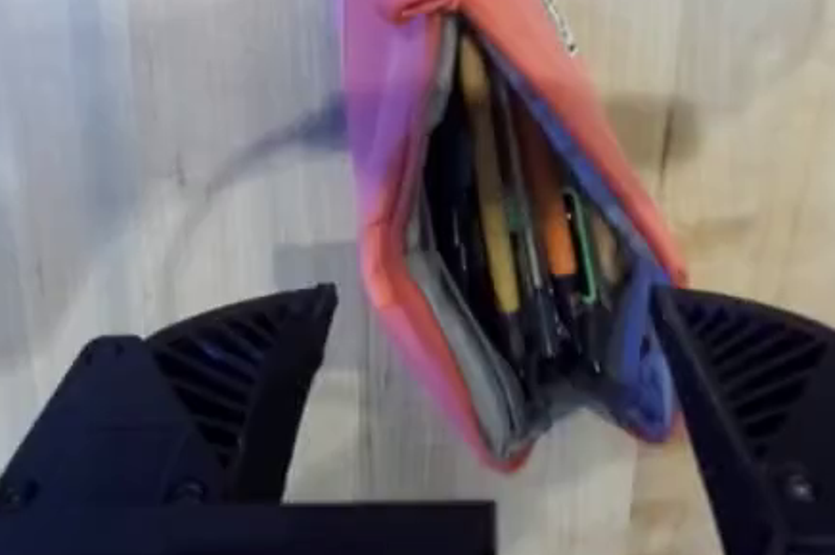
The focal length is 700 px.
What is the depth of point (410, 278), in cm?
24.6
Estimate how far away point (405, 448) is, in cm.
34.1
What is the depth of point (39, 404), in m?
0.322
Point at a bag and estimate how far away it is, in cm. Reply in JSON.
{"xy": [485, 146], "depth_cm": 27.1}
